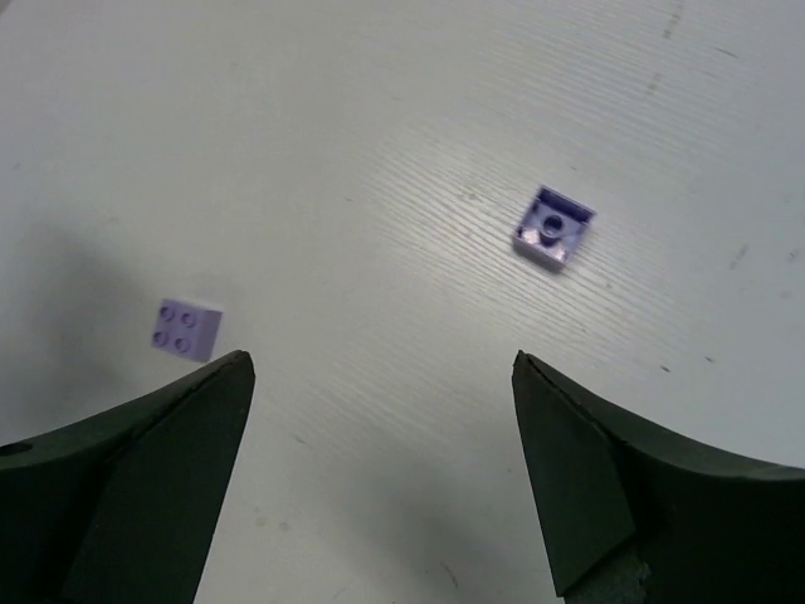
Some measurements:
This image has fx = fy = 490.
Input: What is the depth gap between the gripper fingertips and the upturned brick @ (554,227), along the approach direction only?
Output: Approx. 12.0 cm
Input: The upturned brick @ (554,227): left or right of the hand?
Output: Right
